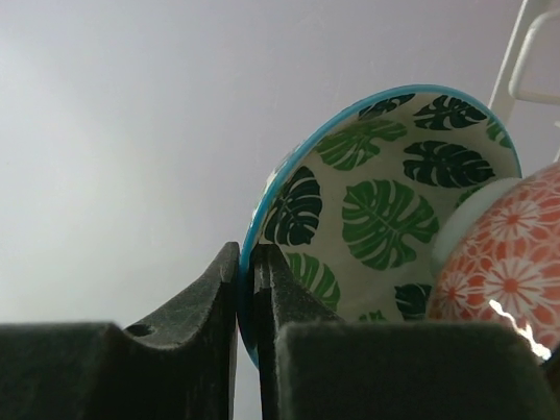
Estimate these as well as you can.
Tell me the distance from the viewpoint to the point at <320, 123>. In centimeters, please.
Estimated at 41 cm.
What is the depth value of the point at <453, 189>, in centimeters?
19 cm, roughly.
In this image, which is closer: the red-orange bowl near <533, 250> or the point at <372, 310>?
The red-orange bowl near <533, 250> is closer.
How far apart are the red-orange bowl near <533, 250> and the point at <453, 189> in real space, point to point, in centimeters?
Around 10 cm.
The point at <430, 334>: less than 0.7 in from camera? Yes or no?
no
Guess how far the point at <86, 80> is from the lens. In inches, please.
It's about 19 in away.
